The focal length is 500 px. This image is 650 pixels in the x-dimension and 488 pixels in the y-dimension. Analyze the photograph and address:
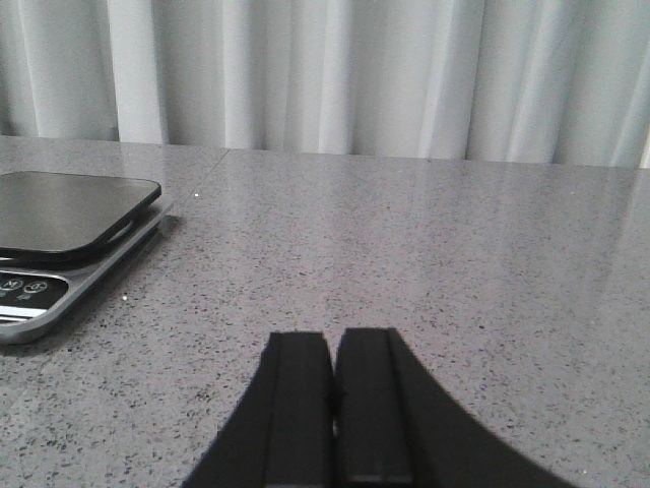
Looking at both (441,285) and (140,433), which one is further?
(441,285)

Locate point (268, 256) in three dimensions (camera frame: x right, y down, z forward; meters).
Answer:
(-0.041, 0.019, 0.383)

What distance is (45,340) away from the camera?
276mm

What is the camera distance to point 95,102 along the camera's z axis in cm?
71.1

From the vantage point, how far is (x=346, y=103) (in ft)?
2.22

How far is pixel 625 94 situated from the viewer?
67.1cm

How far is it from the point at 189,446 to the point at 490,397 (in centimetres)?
14.4

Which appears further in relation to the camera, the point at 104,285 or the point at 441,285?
the point at 441,285

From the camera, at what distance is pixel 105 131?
72.9cm

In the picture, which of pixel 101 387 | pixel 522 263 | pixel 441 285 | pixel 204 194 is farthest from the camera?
pixel 204 194

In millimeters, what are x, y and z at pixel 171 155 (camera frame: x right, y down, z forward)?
(-195, -100, 649)

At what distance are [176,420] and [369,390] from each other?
0.552 feet

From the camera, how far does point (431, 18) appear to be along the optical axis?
0.64 meters

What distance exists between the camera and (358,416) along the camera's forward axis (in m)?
0.08

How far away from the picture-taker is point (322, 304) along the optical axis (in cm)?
32.2

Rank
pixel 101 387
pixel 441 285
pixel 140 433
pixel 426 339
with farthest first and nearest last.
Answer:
pixel 441 285
pixel 426 339
pixel 101 387
pixel 140 433

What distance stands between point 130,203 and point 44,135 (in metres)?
0.42

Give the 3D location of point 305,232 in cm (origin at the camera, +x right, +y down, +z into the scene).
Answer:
(-1.4, 0.0, 43.0)

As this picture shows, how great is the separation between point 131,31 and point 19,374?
0.52 metres

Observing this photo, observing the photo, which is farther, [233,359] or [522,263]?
[522,263]

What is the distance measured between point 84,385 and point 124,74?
1.754 feet

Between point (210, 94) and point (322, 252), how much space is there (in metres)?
0.40

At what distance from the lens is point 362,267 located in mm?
373
